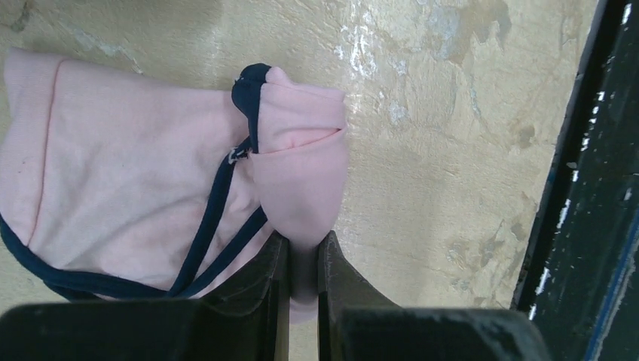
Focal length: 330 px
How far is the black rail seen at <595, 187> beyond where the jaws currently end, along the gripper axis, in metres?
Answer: 0.049 metres.
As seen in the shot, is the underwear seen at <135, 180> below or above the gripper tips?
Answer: Above.
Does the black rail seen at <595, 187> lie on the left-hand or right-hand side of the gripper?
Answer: Right.
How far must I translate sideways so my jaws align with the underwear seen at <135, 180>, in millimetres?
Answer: Left: 66 millimetres.
